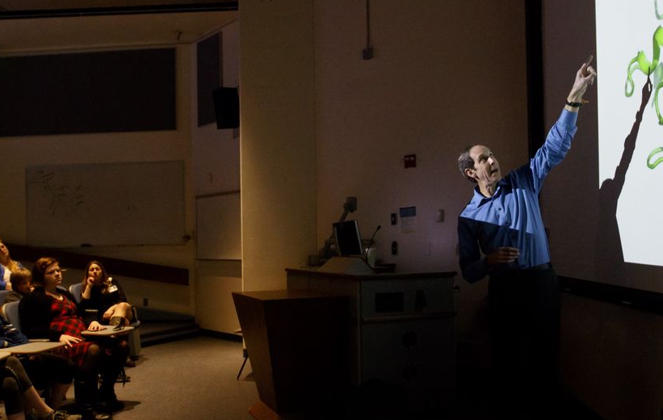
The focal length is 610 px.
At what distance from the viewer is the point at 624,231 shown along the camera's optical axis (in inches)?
115

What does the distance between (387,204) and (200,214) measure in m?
3.27

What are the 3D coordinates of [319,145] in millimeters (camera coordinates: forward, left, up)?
(5854, 113, 607)

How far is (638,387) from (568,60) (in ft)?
6.64

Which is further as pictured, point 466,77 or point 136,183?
point 136,183

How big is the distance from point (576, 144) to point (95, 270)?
3700 mm

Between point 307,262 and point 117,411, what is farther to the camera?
point 307,262

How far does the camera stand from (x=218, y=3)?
7.05 meters

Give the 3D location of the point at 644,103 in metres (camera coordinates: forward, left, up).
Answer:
(2.68, -1.37, 0.46)

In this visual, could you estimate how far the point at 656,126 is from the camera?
8.40ft

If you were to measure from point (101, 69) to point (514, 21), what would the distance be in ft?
18.7

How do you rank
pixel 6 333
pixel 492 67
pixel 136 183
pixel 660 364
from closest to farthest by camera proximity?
pixel 660 364, pixel 6 333, pixel 492 67, pixel 136 183

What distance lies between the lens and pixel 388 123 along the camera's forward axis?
5.54 metres

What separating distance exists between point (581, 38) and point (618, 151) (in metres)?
1.02

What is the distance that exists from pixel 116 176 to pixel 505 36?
5.51 m

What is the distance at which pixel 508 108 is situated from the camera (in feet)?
16.8

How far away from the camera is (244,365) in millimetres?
5560

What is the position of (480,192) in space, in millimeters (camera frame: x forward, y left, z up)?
(3121, -758, 88)

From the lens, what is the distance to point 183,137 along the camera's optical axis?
27.2 ft

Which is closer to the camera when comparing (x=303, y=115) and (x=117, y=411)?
(x=117, y=411)

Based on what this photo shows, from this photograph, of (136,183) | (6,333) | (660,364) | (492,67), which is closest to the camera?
(660,364)

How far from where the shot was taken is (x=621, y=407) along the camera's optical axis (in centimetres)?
326

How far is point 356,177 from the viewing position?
5.67 metres
